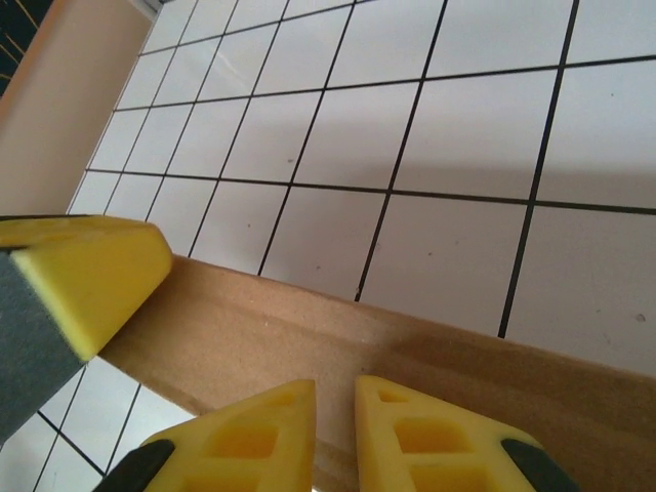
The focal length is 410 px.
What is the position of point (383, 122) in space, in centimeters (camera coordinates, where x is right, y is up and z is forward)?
(4.6, 10.5, 33.3)

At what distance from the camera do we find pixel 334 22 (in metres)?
0.408

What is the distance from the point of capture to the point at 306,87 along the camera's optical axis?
1.302 ft

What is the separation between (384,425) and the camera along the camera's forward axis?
0.068m

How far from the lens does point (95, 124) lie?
63.8 cm

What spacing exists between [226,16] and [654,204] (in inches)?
20.51

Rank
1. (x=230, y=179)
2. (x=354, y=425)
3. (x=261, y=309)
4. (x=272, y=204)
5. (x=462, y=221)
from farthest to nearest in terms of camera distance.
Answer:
(x=230, y=179) → (x=272, y=204) → (x=462, y=221) → (x=261, y=309) → (x=354, y=425)

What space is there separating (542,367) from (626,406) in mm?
14

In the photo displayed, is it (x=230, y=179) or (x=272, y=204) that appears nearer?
(x=272, y=204)

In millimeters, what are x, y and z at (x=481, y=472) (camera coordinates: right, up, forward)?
(22, -31, 57)

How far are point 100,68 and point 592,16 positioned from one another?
0.669 metres

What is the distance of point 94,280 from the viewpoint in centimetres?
11.1

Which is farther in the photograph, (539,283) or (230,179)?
(230,179)

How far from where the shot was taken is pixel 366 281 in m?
0.293

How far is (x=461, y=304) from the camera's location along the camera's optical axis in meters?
0.253

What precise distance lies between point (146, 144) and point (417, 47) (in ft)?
1.206

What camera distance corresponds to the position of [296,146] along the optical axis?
378 millimetres

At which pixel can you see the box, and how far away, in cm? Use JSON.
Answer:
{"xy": [410, 349], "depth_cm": 9.4}
